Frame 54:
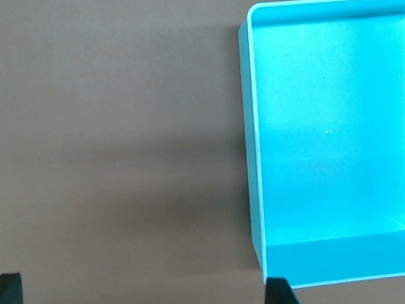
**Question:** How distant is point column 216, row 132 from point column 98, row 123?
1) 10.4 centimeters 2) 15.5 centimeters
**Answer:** 2)

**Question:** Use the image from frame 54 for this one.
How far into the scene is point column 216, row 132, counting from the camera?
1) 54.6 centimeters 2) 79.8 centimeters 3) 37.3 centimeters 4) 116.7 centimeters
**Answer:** 1)

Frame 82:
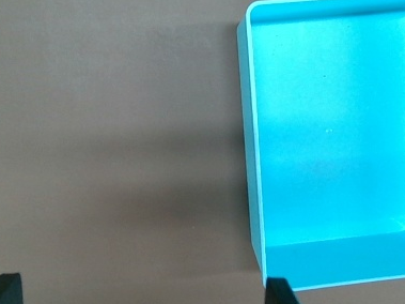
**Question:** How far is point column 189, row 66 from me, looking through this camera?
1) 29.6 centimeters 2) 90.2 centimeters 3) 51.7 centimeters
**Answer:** 3)

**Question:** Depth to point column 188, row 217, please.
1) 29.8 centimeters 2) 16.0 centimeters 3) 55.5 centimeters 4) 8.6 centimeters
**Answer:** 3)

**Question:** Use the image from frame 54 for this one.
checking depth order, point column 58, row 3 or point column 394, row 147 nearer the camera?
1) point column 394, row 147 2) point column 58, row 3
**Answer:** 2)

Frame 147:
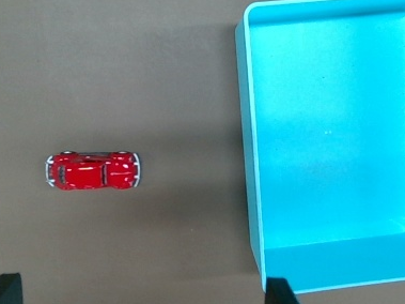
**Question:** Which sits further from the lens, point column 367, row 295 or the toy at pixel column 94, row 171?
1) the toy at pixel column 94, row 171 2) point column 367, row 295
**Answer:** 2)

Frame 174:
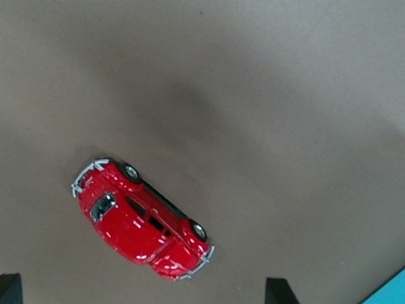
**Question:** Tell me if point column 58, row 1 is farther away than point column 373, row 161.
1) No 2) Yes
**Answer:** 1)

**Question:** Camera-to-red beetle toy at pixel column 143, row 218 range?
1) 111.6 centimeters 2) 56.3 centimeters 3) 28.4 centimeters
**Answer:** 3)

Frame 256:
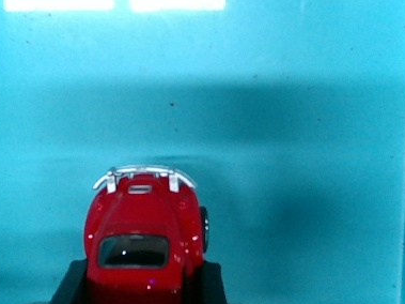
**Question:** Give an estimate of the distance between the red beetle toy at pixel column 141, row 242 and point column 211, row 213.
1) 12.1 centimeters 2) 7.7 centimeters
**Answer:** 2)

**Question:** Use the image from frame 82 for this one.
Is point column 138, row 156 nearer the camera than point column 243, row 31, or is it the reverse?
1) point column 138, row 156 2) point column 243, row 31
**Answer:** 2)

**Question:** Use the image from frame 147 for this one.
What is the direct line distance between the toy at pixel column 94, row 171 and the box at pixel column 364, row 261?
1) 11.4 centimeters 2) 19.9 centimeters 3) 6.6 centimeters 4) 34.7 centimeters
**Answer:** 4)

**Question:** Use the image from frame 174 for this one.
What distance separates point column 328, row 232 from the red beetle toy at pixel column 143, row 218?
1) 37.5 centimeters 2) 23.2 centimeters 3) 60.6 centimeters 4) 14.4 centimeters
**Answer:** 4)

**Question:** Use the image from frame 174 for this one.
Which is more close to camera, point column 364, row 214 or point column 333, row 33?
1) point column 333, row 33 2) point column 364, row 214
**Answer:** 1)

